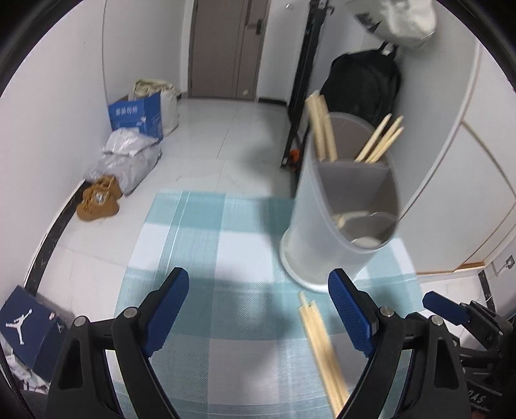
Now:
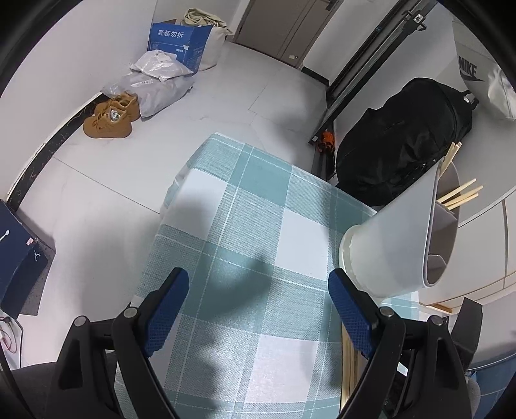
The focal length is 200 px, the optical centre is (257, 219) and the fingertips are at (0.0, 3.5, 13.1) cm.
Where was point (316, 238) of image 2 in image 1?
[255, 246]
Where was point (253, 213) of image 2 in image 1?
[192, 243]
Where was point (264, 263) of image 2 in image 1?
[205, 280]
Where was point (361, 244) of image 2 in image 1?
[293, 237]
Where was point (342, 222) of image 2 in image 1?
[284, 225]
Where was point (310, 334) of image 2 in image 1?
[263, 334]
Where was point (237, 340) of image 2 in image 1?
[190, 346]
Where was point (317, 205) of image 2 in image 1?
[254, 218]
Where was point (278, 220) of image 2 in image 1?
[215, 242]
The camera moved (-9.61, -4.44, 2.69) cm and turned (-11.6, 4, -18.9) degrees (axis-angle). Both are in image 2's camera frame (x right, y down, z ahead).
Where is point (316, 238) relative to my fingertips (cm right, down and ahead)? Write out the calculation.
Same point in image 1: (255, 246)
Lens distortion: small
Without the rotation = (255, 246) rotated by (11.6, -4, 18.9) degrees = (239, 202)
Parallax in x = 239 - 316 = -77 px
Pixels from centre = 239 - 257 = -18 px
Depth = (focal length × move right - pixels from centre × move ahead) / parallax = (200 × (-9.61) - (-18) × 2.69) / (-77) = (-1922 - (-48.42)) / (-77) = -1873.58 / (-77) = 24.3 cm
Right of the camera ≈ 7.4 cm
Down from the camera ≈ 2.3 cm
Offset = (right, down, depth) - fingertips = (7.4, 2.3, 24.3) - (0.0, 3.5, 13.1) = (7.4, -1.2, 11.2) cm
Is that point where the fingertips would close? no
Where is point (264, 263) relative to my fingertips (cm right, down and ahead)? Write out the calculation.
Same point in image 1: (205, 280)
Lens distortion: small
Without the rotation = (205, 280) rotated by (11.6, -4, 18.9) degrees = (181, 217)
Parallax in x = 181 - 264 = -83 px
Pixels from centre = 181 - 257 = -76 px
Depth = (focal length × move right - pixels from centre × move ahead) / parallax = (200 × (-9.61) - (-76) × 2.69) / (-83) = (-1922 - (-204.44)) / (-83) = -1717.56 / (-83) = 20.7 cm
Right of the camera = (x - centre x) × depth / focal length = (264 - 257) × 20.7 / 200 = 0.7 cm
Down from the camera = (y - centre y) × depth / focal length = (263 - 219) × 20.7 / 200 = 4.6 cm
Offset = (right, down, depth) - fingertips = (0.7, 4.6, 20.7) - (0.0, 3.5, 13.1) = (0.7, 1.1, 7.6) cm
Is that point where the fingertips would close? no
